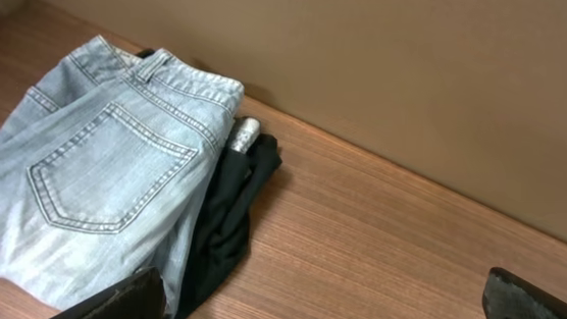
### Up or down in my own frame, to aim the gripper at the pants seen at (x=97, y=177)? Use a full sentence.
For pointing at the pants seen at (x=97, y=177), the required vertical shift in the gripper's frame is down.

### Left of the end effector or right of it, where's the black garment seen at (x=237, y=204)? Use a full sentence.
Aligning the TCP with the black garment seen at (x=237, y=204) requires a shift to the left.

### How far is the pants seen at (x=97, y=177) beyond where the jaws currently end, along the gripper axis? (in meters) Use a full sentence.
Counting only the direction the gripper points, the pants seen at (x=97, y=177) are ahead of the jaw tips by 0.229 m.

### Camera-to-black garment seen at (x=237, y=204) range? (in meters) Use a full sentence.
The black garment seen at (x=237, y=204) appears at a camera distance of 0.370 m.

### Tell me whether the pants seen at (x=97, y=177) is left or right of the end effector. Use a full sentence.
Measured against the claw, the pants seen at (x=97, y=177) lie left.

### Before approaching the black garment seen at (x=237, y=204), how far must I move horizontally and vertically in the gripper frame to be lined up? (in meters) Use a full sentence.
Aligning the claw with the black garment seen at (x=237, y=204) in gripper coordinates takes 0.100 m to the left and 0.127 m down.

